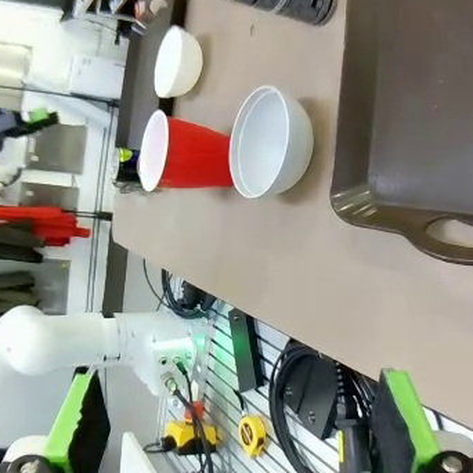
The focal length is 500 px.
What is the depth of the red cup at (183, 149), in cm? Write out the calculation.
Real size ≈ 7.9 cm
Edge pixels: (182, 121), (185, 187)
Size in the image = √((185 − 182)² + (187 − 121)²) = 66 px
Depth = focal length × real size ÷ size in the image = 500 × 7.9 ÷ 66 = 59.8 cm
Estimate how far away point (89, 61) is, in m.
4.13
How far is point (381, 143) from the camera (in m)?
0.40
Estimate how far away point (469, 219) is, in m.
0.32
